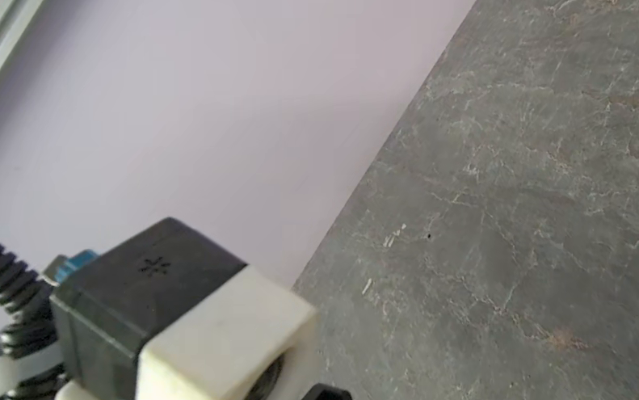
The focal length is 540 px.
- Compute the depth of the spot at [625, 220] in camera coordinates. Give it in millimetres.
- Somewhere near 311 millimetres.
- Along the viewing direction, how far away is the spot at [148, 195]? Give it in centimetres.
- 71.4 centimetres, roughly.
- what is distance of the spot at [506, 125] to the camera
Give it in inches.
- About 18.7 inches.
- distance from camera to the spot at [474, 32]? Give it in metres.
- I'd say 0.615 metres.
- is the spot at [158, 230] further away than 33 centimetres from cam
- No.
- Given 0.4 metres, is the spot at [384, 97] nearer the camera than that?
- No.
